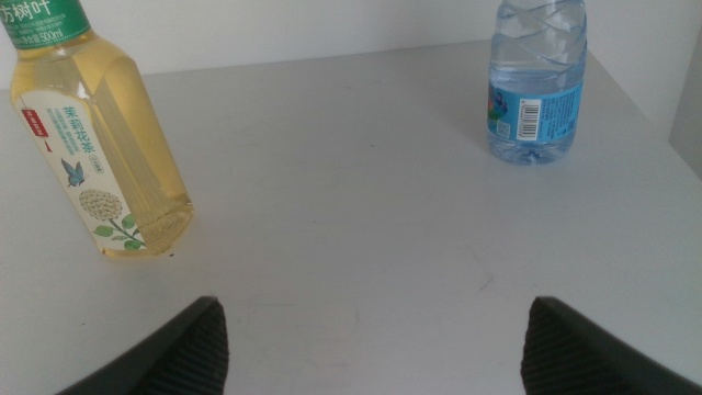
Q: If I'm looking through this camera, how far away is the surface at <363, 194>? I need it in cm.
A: Approximately 38.0 centimetres
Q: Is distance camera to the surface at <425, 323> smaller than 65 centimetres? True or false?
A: True
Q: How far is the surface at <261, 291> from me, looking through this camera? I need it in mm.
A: Approximately 313 millimetres
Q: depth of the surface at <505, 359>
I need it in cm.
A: Approximately 25.5 centimetres
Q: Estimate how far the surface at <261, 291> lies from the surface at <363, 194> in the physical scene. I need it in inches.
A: Approximately 4.4 inches
